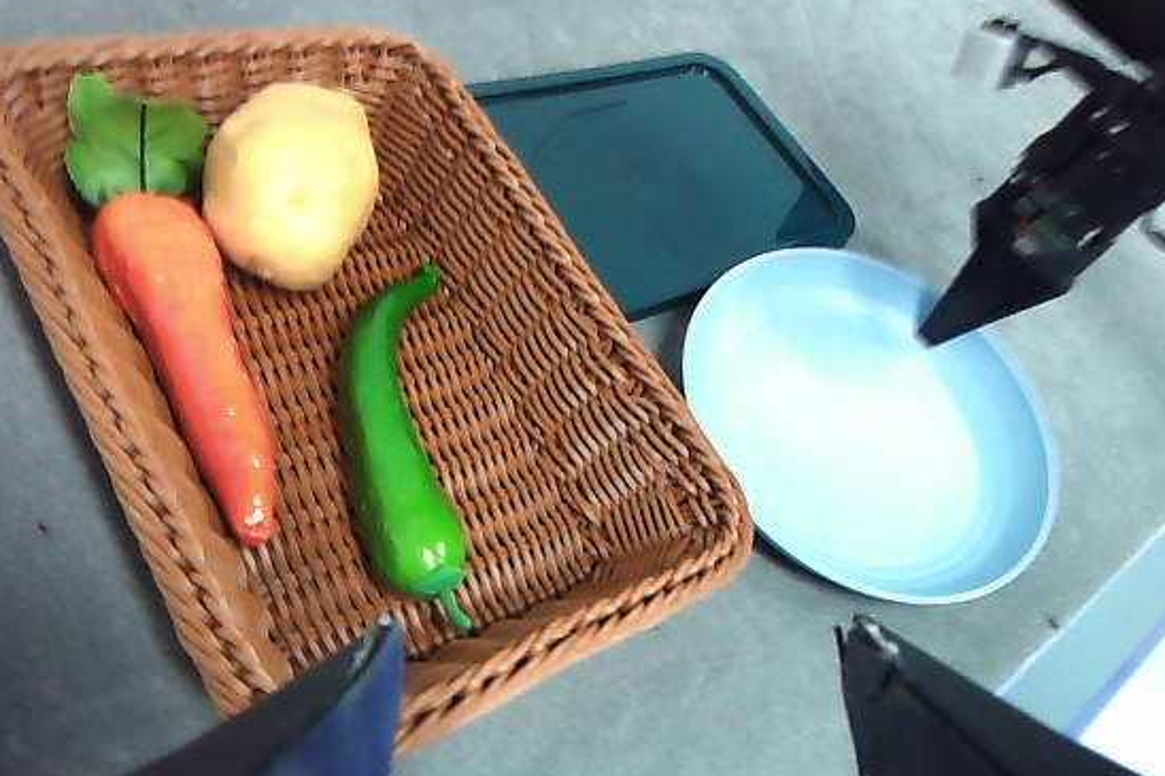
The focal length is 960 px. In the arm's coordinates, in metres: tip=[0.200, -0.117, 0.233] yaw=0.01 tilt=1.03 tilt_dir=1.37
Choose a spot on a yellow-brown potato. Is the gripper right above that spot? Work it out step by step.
Yellow-brown potato: at (292, 183)
Where the gripper would land: below the image
Offset right in the image ≈ -0.080 m
Offset up in the image ≈ 0.241 m
Image right, in the arm's axes = (cos(yaw), sin(yaw)) = (cos(0.01), sin(0.01)) = (1.000, 0.010)
Image up, in the arm's axes = (-sin(yaw), cos(yaw)) = (-0.010, 1.000)
Move = offset right * image right + offset up * image up = -0.080 * (1.000, 0.010) + 0.241 * (-0.010, 1.000) = (-0.082, 0.240) m
Target = tip + move = (0.200, -0.117) + (-0.082, 0.240) = (0.118, 0.123) m
Length of the move = sqrt((-0.082)^2 + 0.240^2) = 0.254 m
Lined up (within 0.02 m)? 0.254 >= 0.02, so no
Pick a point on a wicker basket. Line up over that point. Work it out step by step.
Wicker basket: at (549, 370)
Where the gripper would land: below the image
Offset right in the image ≈ 0.029 m
Offset up in the image ≈ 0.218 m
Image right, in the arm's axes = (cos(yaw), sin(yaw)) = (cos(0.01), sin(0.01)) = (1.000, 0.010)
Image up, in the arm's axes = (-sin(yaw), cos(yaw)) = (-0.010, 1.000)
Move = offset right * image right + offset up * image up = 0.029 * (1.000, 0.010) + 0.218 * (-0.010, 1.000) = (0.027, 0.218) m
Target = tip + move = (0.200, -0.117) + (0.027, 0.218) = (0.227, 0.101) m
Length of the move = sqrt(0.027^2 + 0.218^2) = 0.220 m
Lined up before the move (within 0.02 m)? 0.220 >= 0.02, so no
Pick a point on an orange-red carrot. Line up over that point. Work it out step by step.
Orange-red carrot: at (186, 351)
Where the gripper would land: below the image
Offset right in the image ≈ -0.100 m
Offset up in the image ≈ 0.174 m
Image right, in the arm's axes = (cos(yaw), sin(yaw)) = (cos(0.01), sin(0.01)) = (1.000, 0.010)
Image up, in the arm's axes = (-sin(yaw), cos(yaw)) = (-0.010, 1.000)
Move = offset right * image right + offset up * image up = -0.100 * (1.000, 0.010) + 0.174 * (-0.010, 1.000) = (-0.102, 0.173) m
Target = tip + move = (0.200, -0.117) + (-0.102, 0.173) = (0.098, 0.056) m
Length of the move = sqrt((-0.102)^2 + 0.173^2) = 0.201 m
Lined up before the move (within 0.02 m)? 0.201 >= 0.02, so no
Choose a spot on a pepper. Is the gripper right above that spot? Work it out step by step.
Pepper: at (394, 445)
Where the gripper would land: below the image
Offset right in the image ≈ -0.027 m
Offset up in the image ≈ 0.154 m
Image right, in the arm's axes = (cos(yaw), sin(yaw)) = (cos(0.01), sin(0.01)) = (1.000, 0.010)
Image up, in the arm's axes = (-sin(yaw), cos(yaw)) = (-0.010, 1.000)
Move = offset right * image right + offset up * image up = -0.027 * (1.000, 0.010) + 0.154 * (-0.010, 1.000) = (-0.029, 0.154) m
Target = tip + move = (0.200, -0.117) + (-0.029, 0.154) = (0.171, 0.037) m
Length of the move = sqrt((-0.029)^2 + 0.154^2) = 0.157 m
Lined up (within 0.02 m)? 0.157 >= 0.02, so no
